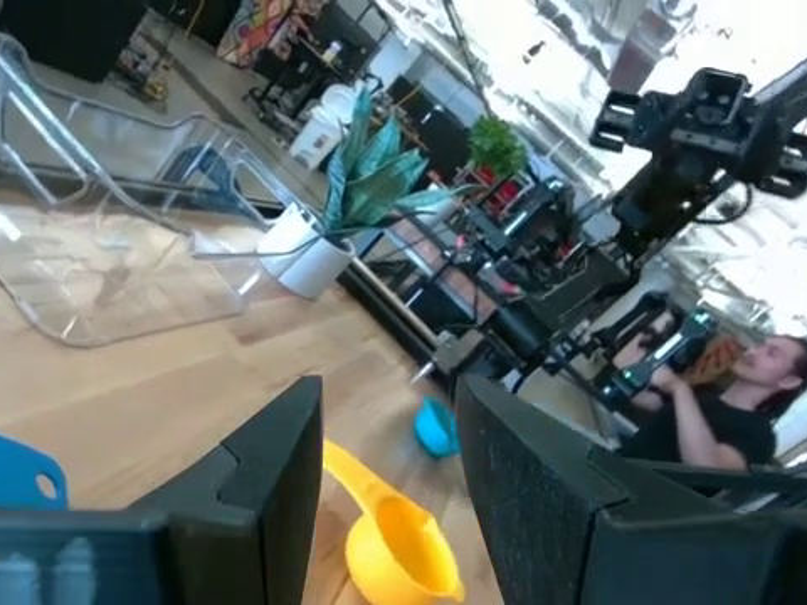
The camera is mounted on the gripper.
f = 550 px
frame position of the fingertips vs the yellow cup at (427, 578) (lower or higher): higher
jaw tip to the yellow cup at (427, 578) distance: 27.7 centimetres
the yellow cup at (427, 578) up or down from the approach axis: down
